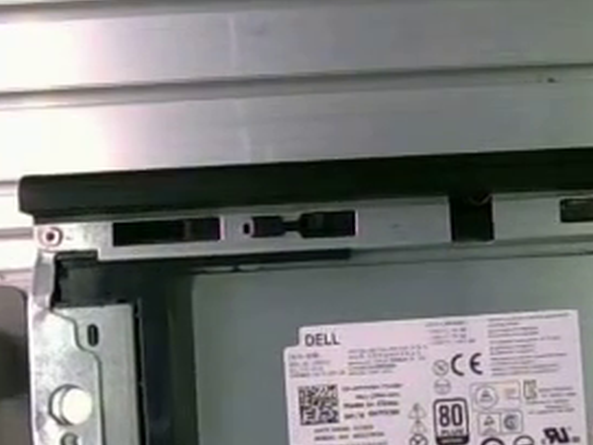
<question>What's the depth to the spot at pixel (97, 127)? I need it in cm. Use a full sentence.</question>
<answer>The spot at pixel (97, 127) has a depth from the camera of 39.6 cm.</answer>
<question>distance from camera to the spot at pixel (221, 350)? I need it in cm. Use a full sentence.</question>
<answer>From the lens, the spot at pixel (221, 350) is about 22.3 cm away.</answer>
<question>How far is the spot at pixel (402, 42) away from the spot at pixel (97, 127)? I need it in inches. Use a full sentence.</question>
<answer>Between the spot at pixel (402, 42) and the spot at pixel (97, 127), the distance is 5.6 in.</answer>
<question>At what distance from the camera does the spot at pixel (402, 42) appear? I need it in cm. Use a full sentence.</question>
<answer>The z-distance from the camera to the spot at pixel (402, 42) is 39.5 cm.</answer>
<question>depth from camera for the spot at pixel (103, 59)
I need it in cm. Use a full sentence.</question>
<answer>The spot at pixel (103, 59) is at a depth of 40.0 cm.</answer>
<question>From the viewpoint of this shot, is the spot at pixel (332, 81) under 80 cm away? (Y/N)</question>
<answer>Y.</answer>
